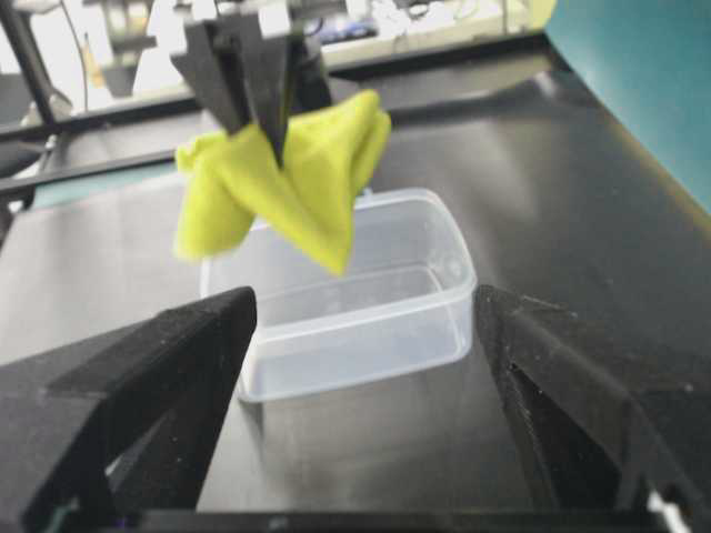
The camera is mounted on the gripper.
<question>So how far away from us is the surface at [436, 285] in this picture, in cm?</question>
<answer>59.8</answer>
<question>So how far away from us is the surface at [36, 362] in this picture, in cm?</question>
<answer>9.9</answer>
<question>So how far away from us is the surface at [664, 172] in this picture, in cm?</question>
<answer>68.2</answer>
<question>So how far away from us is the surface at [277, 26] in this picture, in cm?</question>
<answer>28.5</answer>
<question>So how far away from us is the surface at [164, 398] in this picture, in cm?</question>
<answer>10.4</answer>
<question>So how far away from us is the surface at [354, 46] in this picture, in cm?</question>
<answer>115.6</answer>
